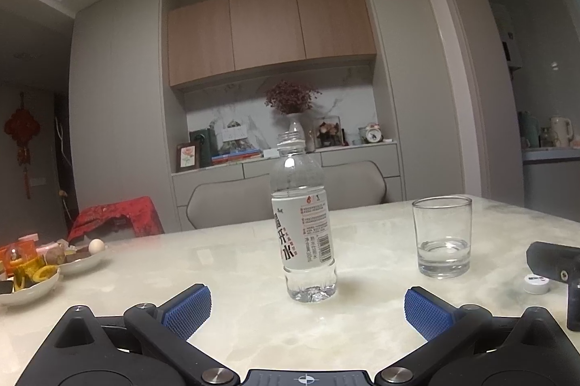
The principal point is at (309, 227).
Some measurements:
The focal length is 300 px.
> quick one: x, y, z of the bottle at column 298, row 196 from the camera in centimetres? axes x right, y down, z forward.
(-0.9, -1.9, 29.0)
